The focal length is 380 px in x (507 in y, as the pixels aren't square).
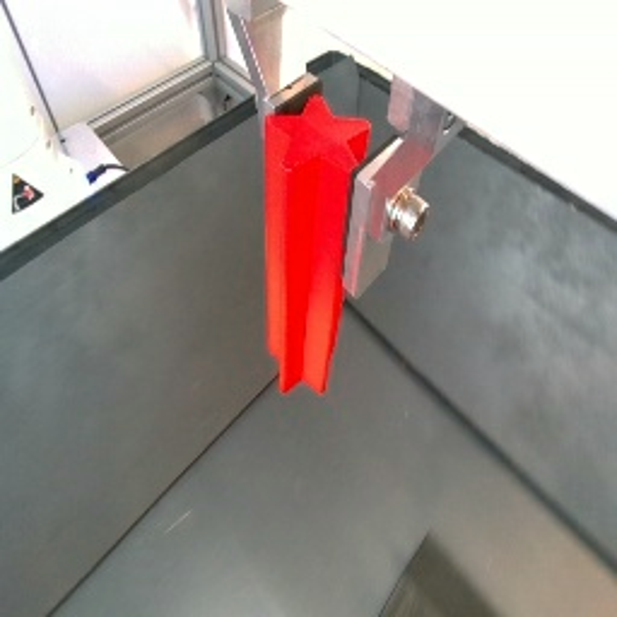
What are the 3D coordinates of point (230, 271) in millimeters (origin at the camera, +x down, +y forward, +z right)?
(-33, 419, -79)

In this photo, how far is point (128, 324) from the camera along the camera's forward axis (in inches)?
14.41

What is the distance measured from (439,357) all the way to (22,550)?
436 millimetres

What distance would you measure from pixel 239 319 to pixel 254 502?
14.8 cm

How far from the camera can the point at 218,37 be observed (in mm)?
852

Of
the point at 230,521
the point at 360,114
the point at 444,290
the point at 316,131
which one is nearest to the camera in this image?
the point at 316,131

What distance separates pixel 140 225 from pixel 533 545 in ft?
1.50

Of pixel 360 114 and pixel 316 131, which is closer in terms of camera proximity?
pixel 316 131

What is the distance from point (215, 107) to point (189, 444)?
0.72 m

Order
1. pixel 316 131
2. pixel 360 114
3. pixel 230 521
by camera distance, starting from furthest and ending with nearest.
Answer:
pixel 360 114, pixel 230 521, pixel 316 131

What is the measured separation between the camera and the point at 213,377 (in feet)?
1.35

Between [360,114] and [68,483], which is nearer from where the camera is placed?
[68,483]

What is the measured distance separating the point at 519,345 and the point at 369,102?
296 millimetres

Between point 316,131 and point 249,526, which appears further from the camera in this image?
point 249,526

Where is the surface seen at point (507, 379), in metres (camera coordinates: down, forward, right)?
(0.055, 0.404, 0.222)

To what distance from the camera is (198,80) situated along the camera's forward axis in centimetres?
85.8

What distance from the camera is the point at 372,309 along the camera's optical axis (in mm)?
487

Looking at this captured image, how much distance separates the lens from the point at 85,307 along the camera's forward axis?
34.6 centimetres

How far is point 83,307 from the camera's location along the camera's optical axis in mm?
345

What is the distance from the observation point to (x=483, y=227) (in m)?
0.42

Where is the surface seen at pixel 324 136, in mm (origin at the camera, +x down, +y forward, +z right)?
(-44, 126, 8)

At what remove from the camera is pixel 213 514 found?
384 mm

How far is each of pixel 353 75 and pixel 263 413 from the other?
35.0cm
